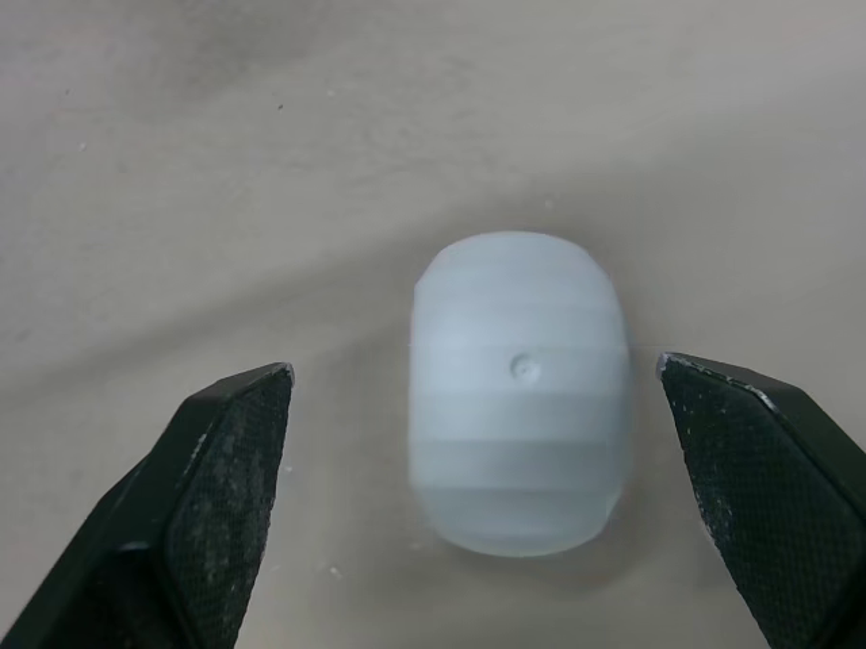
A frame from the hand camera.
Does the lid surpass 2 centimeters in width?
1) Yes 2) No
1)
Tell me the distance from the camera to the lid.
1) 8.6 centimeters 2) 5.2 centimeters
1)
real length of the lid?
1) 31.0 centimeters 2) 17.9 centimeters 3) 10.3 centimeters 4) 6.0 centimeters
4)
